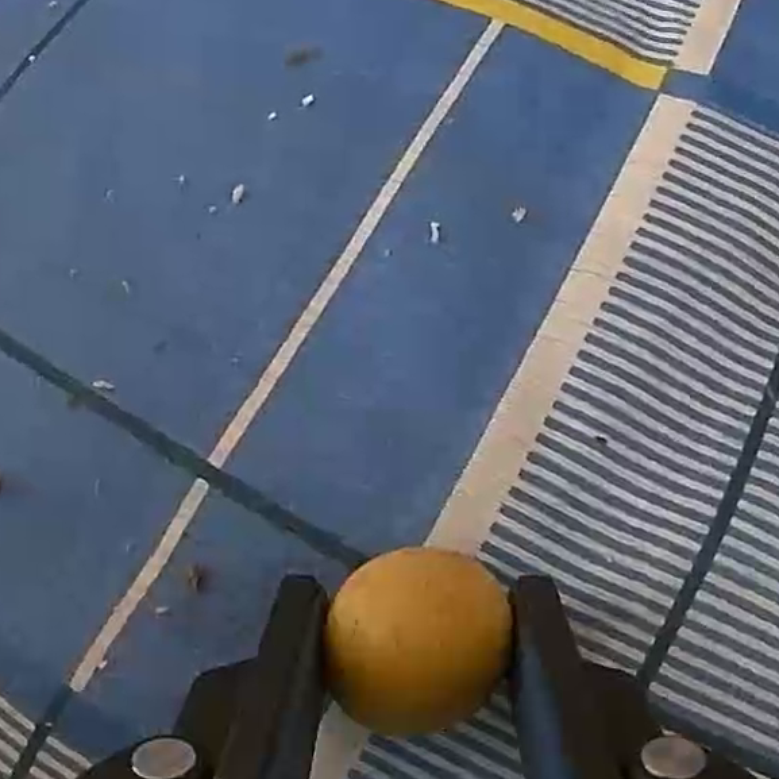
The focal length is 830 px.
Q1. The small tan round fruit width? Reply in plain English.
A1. Around 2.5 centimeters across.

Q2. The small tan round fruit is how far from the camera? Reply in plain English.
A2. Looks like 10.3 centimeters.

